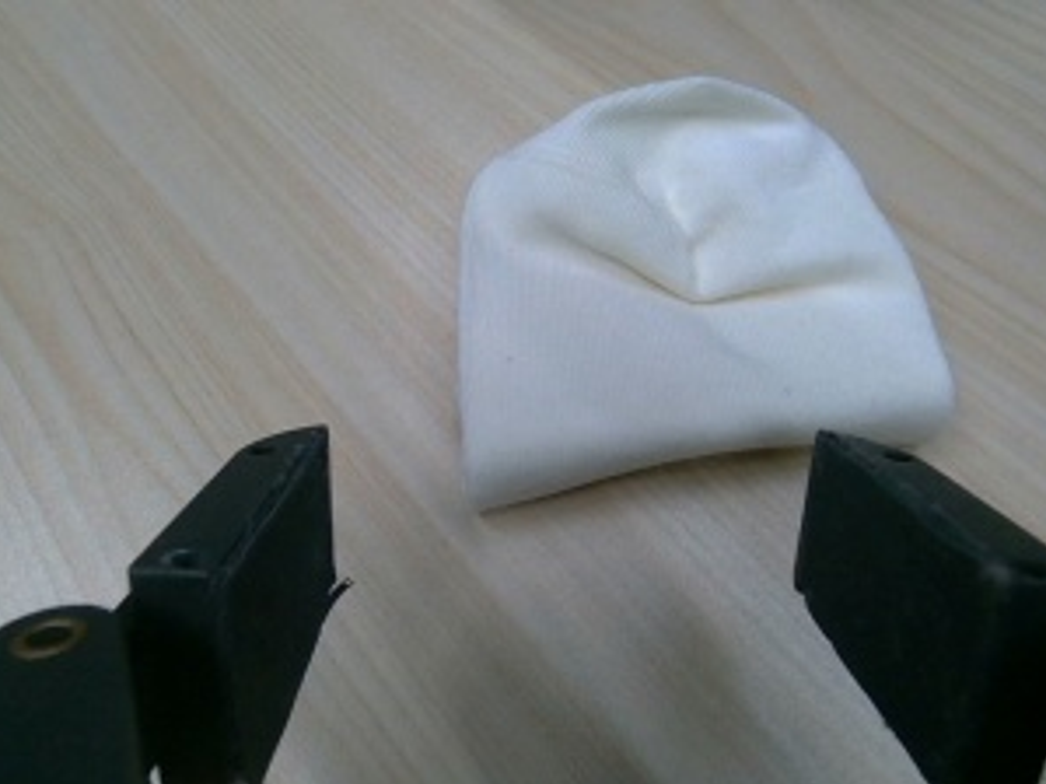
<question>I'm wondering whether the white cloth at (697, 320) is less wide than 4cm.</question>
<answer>Nope</answer>
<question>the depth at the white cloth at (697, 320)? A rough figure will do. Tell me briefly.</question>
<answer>From where the picture was taken, the white cloth at (697, 320) is about 14cm away.</answer>
